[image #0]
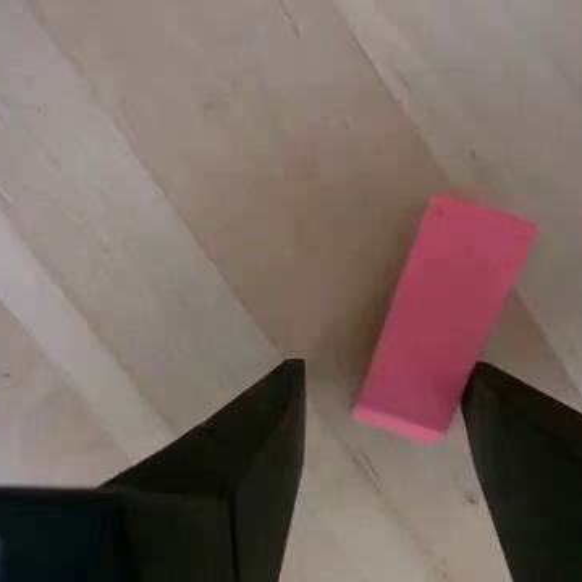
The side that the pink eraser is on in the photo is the right.
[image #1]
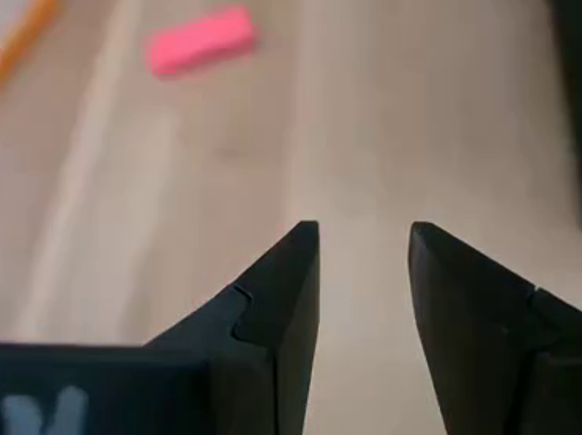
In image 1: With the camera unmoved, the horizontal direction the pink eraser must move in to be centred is right.
